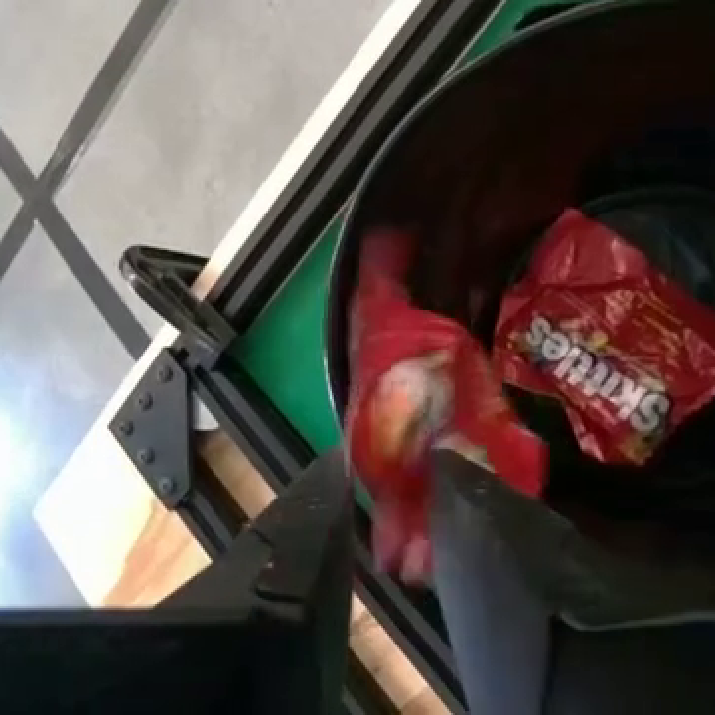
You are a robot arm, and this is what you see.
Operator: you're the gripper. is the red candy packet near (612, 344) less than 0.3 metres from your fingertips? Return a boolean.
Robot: true
